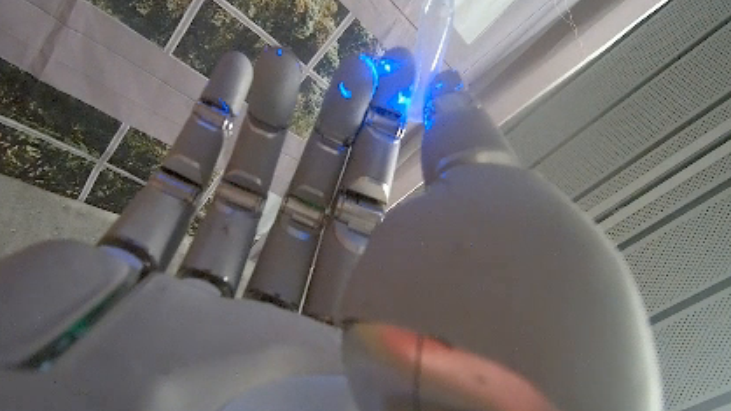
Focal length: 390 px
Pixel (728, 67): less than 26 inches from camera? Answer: No.
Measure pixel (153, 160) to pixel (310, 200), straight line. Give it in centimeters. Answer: 71.5 centimeters.
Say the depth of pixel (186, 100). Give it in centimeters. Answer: 65.7 centimeters.
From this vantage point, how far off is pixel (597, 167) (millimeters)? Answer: 1360 millimeters.
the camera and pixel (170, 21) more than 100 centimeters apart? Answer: No.
